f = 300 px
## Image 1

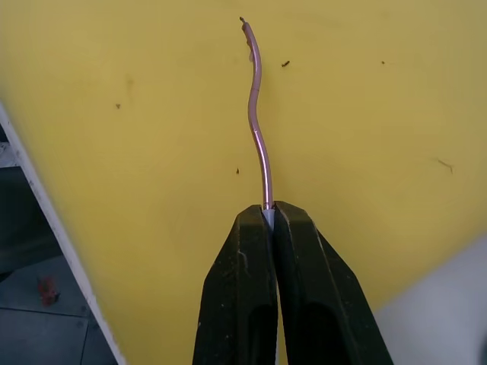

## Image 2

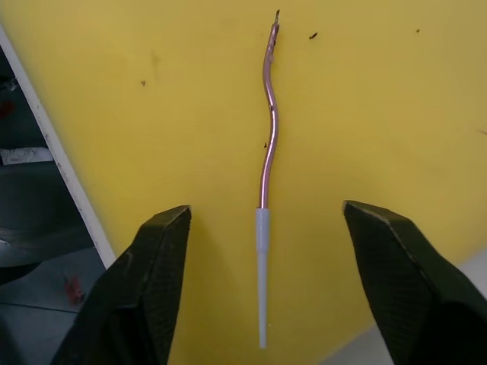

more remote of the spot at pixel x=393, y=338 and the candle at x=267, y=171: the candle at x=267, y=171
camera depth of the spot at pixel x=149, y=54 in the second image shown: 12.3 centimetres
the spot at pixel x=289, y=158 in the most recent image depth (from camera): 11.2 centimetres
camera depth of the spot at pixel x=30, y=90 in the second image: 12.0 centimetres
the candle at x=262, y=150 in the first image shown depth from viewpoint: 11.3 centimetres
